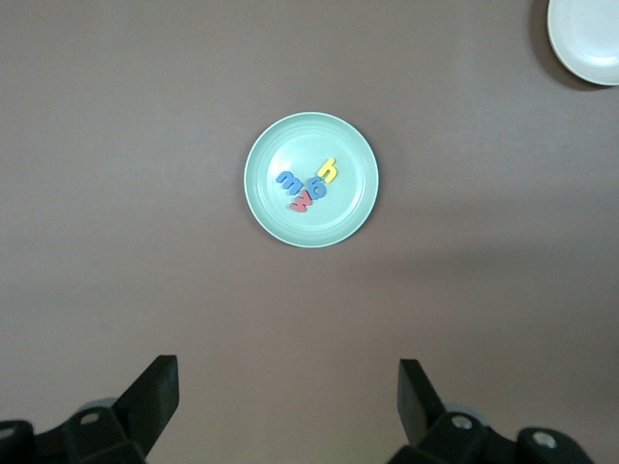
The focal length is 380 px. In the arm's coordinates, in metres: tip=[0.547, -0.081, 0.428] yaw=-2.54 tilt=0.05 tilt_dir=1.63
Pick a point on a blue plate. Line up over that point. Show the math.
Blue plate: pixel (310, 168)
Where the gripper would land: (312, 242)
Gap right in the image: about -0.001 m
Gap up in the image: about 0.112 m
Image right, in the arm's axes = (cos(yaw), sin(yaw)) = (cos(-2.54), sin(-2.54)) = (-0.824, -0.566)
Image up, in the arm's axes = (-sin(yaw), cos(yaw)) = (0.566, -0.824)
Move = gap right * image right + gap up * image up = -0.001 * (-0.824, -0.566) + 0.112 * (0.566, -0.824) = (0.064, -0.092) m
New position = tip + move = (0.547, -0.081) + (0.064, -0.092) = (0.611, -0.173) m
Distance to move = sqrt(0.064^2 + (-0.092)^2) = 0.112 m
Lined up before the move (within 0.02 m)? 0.112 >= 0.02, so no
